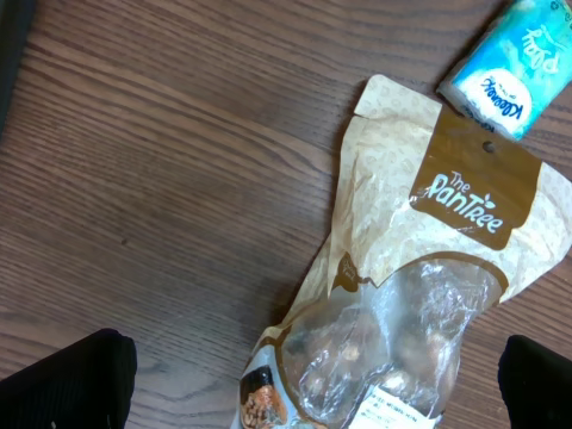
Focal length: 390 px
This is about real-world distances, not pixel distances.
Measure the point at x=36, y=134 to the point at x=188, y=261, straight line. 116 millimetres
Depth estimate for the point at x=1, y=316, please. 250 millimetres
What is the true 3D distance from the point at x=446, y=105 to the point at x=319, y=70? 80 millimetres
Roughly how far is the point at x=1, y=316 from the point at x=522, y=342 in the actual scene? 284 millimetres
What distance separates the point at x=522, y=342 from the camera? 84 millimetres
distance camera the point at x=36, y=134 237 millimetres
